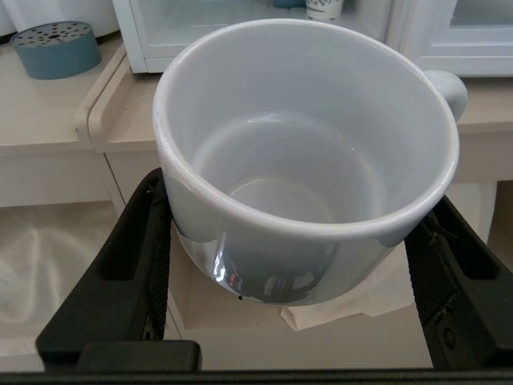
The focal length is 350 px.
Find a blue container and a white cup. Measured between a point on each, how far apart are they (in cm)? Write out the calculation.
Blue container: pixel (56, 46), depth ≈ 50.1 cm
White cup: pixel (308, 139), depth ≈ 13.5 cm
Offset in the image plane ≈ 36.1 cm
Depth offset = 50.1 - 13.5 = 36.6 cm
Distance = √(offset in the image plane² + depth offset²) = √(36.1² + 36.6²) = 51.4 cm
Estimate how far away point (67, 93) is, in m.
0.485
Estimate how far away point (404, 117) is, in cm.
10.8
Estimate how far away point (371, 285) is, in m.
0.685
